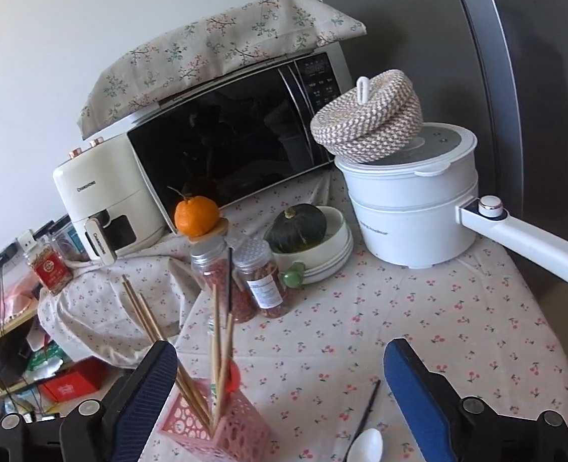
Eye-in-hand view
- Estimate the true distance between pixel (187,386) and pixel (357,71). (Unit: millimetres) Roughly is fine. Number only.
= 895
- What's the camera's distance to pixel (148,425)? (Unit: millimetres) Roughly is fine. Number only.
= 76
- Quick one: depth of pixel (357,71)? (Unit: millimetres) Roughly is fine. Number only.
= 820
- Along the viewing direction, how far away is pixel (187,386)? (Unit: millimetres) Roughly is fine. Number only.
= 287
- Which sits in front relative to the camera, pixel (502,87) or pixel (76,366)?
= pixel (502,87)
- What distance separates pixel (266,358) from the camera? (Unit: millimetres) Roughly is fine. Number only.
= 418
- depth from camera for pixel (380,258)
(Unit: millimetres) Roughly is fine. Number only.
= 498
